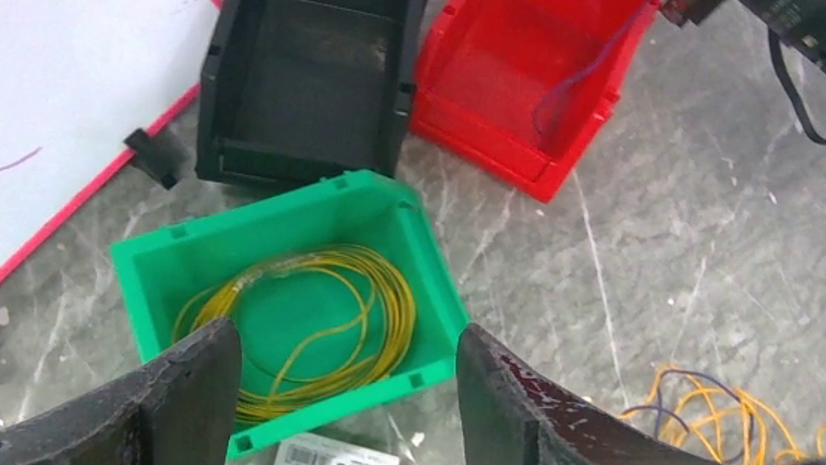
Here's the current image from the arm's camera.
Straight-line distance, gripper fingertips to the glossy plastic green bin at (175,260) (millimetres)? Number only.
220
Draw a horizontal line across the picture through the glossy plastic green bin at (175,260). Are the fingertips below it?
yes
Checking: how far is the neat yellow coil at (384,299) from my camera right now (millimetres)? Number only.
398
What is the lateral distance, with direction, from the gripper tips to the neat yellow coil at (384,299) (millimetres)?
right: 12
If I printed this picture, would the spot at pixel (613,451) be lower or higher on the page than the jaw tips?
lower
